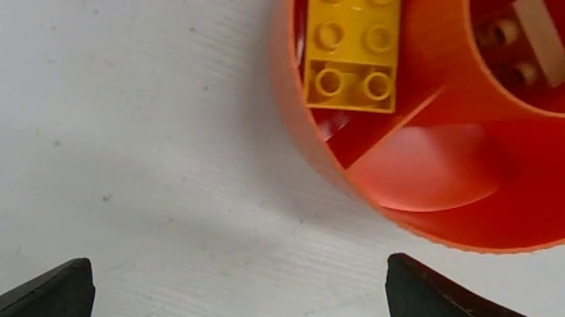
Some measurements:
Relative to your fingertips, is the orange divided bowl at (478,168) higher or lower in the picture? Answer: Higher
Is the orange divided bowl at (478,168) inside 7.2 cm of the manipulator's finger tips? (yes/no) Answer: No
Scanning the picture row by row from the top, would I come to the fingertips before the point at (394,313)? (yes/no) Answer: Yes
